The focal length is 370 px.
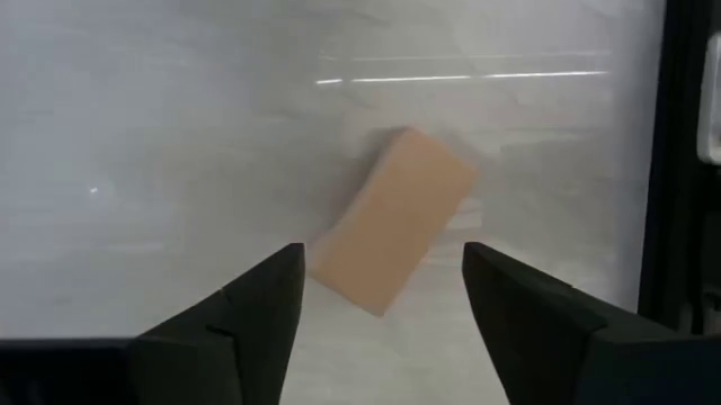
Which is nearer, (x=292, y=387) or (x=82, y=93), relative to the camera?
(x=82, y=93)

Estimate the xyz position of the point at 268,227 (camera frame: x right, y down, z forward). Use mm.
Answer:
(-38, 12, 154)

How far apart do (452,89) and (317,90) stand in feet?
0.181

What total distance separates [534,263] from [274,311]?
0.131m

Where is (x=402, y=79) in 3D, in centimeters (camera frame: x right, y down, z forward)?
(1.8, -4.9, 14.9)

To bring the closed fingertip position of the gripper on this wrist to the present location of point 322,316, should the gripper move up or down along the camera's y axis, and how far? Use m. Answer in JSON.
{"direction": "down", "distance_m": 0.033}

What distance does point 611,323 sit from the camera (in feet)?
0.205

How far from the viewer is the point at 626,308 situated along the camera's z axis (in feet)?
0.558

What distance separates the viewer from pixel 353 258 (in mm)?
128

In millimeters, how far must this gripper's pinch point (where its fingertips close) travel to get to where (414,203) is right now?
28

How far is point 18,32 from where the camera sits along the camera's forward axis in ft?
0.448

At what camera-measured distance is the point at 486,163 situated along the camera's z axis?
0.512 ft

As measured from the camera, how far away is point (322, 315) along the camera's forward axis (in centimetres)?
16.1

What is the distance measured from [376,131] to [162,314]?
0.120 meters

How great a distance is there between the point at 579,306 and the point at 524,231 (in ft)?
0.322

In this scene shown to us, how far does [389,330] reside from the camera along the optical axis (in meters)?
0.164

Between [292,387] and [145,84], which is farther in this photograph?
[292,387]

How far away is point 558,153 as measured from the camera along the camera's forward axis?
15.8 cm

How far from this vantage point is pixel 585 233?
164 mm

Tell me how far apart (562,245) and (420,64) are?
102 mm

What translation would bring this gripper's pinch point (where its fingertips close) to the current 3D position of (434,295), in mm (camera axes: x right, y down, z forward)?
(23, 24, 54)

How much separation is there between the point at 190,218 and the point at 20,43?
0.293ft

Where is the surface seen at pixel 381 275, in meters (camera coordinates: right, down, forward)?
(0.008, 0.027, 0.130)

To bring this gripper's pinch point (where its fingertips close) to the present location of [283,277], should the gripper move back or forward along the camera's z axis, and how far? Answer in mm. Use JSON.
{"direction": "back", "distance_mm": 27}
